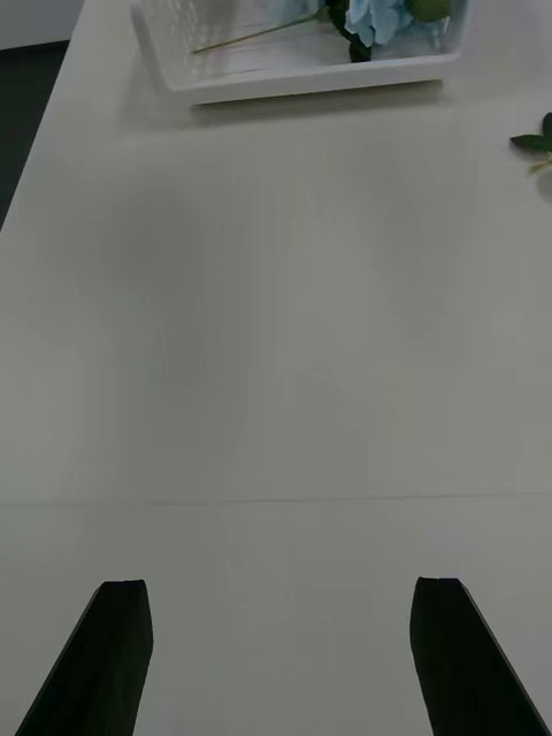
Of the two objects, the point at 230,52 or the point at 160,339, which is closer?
the point at 160,339

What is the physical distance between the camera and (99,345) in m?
0.42

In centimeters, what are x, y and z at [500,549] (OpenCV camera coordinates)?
(15.3, 12.0, 29.8)

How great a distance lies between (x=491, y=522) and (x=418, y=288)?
0.20 meters

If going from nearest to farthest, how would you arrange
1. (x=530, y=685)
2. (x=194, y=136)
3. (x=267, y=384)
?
1. (x=530, y=685)
2. (x=267, y=384)
3. (x=194, y=136)

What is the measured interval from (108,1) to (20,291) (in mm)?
594

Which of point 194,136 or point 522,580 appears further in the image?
point 194,136

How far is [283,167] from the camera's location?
1.624ft

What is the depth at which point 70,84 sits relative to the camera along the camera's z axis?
2.100 ft

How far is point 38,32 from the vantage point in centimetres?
227.2

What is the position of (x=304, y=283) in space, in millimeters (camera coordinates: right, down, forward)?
(32, -80, 419)

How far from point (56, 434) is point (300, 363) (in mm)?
217

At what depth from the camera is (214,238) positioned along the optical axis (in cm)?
46.1

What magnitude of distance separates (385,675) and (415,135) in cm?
50.1

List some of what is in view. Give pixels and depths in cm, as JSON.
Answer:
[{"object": "blue flower", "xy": [381, 23], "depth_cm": 51.8}]

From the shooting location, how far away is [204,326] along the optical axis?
0.41 metres

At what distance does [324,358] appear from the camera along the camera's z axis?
1.251 feet

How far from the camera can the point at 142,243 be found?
1.552 ft
